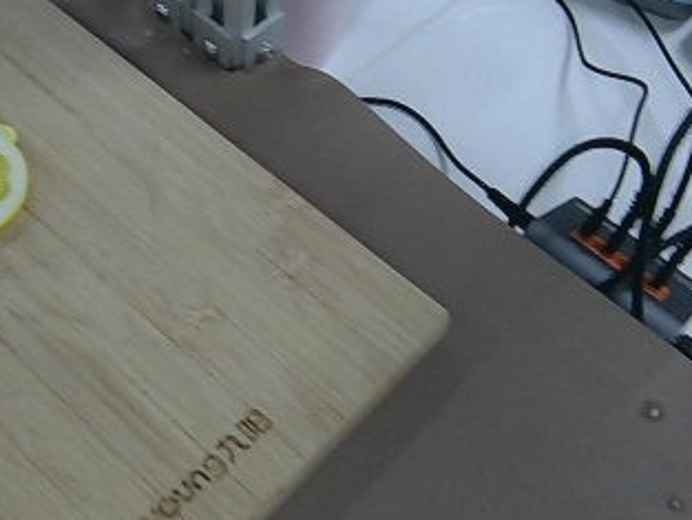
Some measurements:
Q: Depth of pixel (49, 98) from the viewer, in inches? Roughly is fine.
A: Around 17 inches.
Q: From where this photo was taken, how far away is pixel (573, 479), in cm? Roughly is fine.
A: Around 39 centimetres.
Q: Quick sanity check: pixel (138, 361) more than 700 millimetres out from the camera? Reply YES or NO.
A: NO.
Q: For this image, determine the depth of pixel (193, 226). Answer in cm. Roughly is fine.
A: Around 41 centimetres.
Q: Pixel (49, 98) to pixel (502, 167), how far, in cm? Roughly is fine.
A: Around 27 centimetres.
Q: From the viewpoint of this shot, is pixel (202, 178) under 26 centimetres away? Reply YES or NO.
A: NO.
